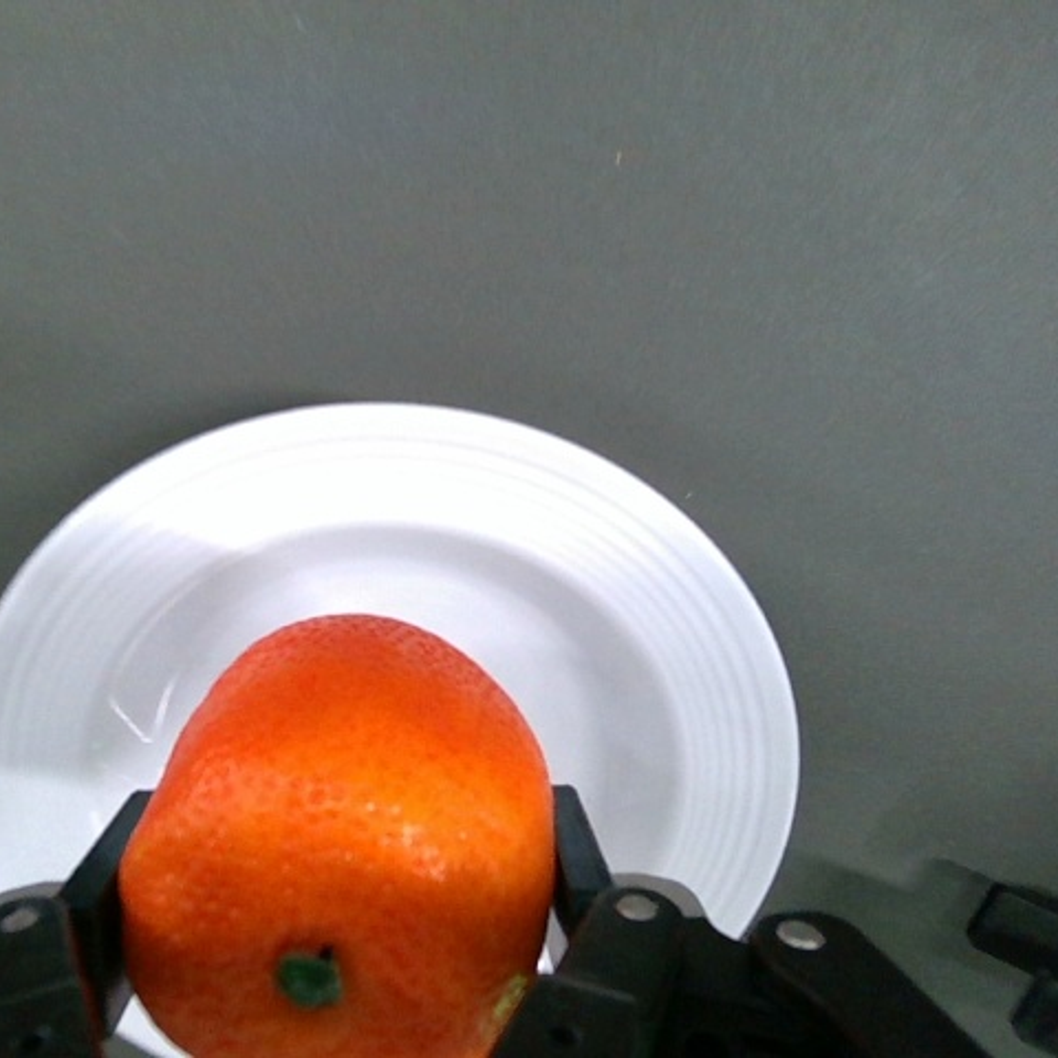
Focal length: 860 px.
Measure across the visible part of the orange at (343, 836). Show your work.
True size ≈ 6.1 cm
Endpoints: (133, 836), (552, 836)
Size in the image = 552 - 133 = 419 px
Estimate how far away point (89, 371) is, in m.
0.224
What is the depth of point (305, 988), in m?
0.110
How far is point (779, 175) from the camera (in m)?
0.211
